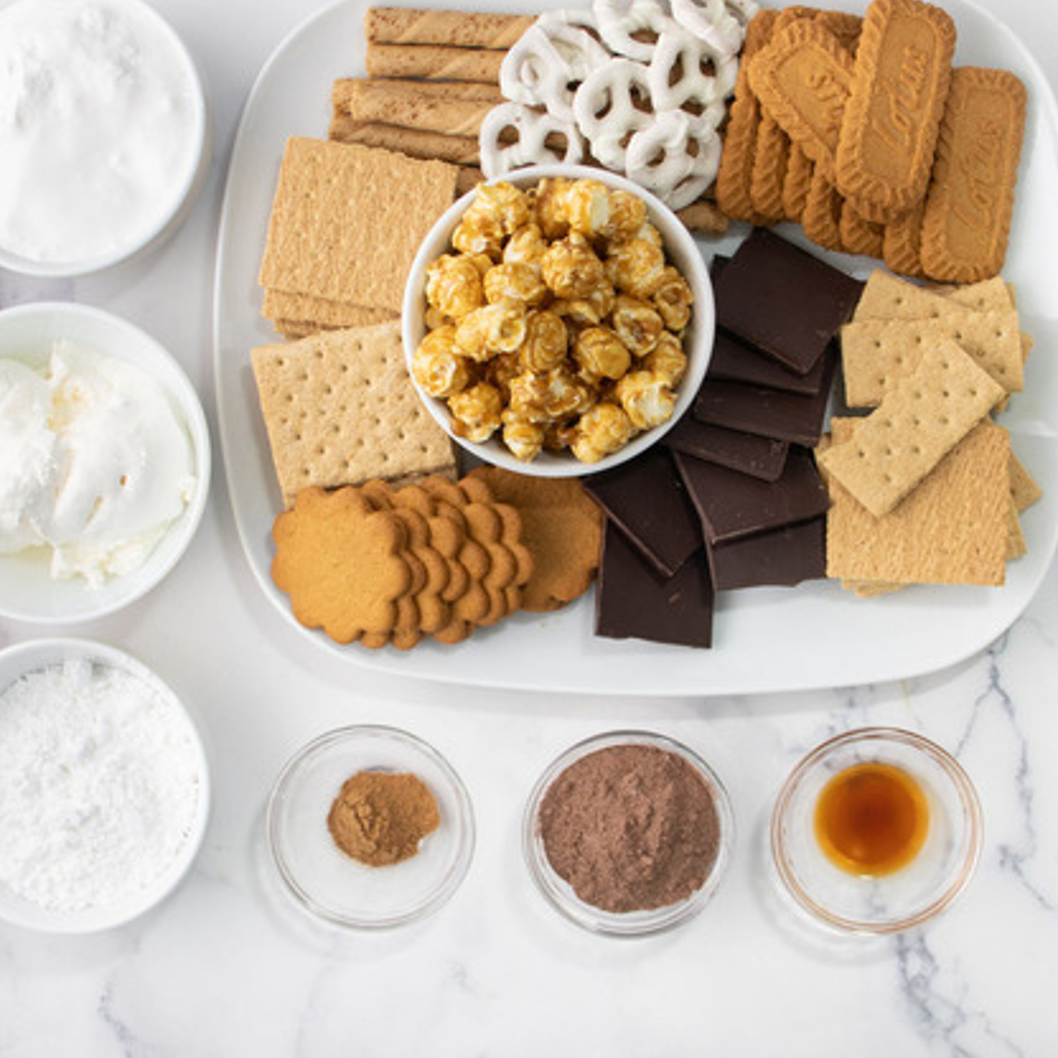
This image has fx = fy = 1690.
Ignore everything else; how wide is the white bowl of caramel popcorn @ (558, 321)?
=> I'd estimate 10 centimeters.
